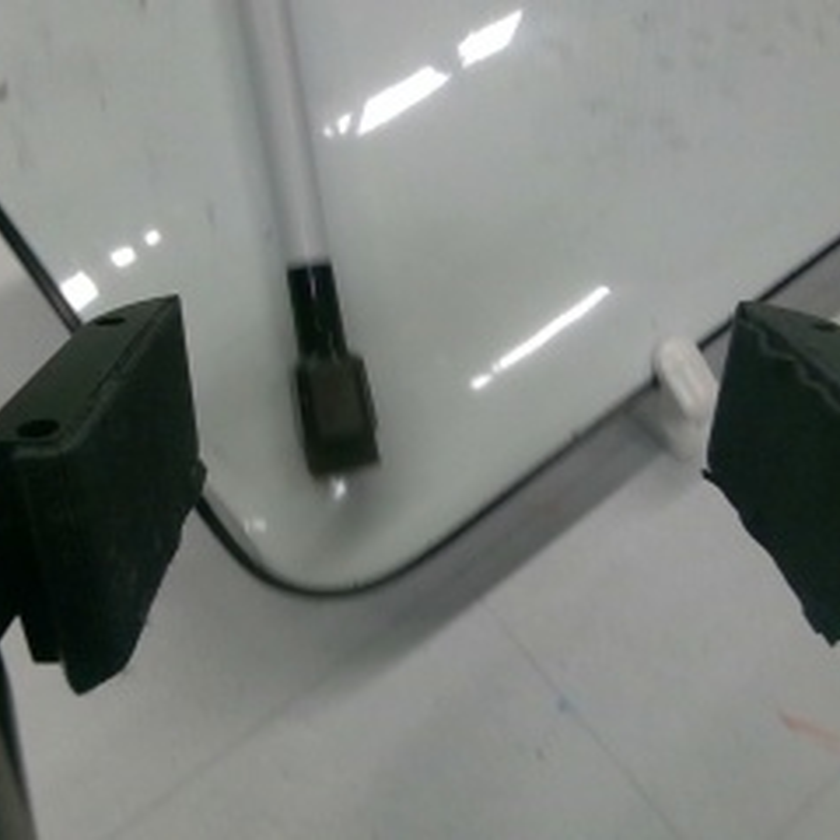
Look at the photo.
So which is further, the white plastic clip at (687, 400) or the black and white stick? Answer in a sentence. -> In terms of distance to the camera, between the white plastic clip at (687, 400) and the black and white stick the larger belongs to the white plastic clip.
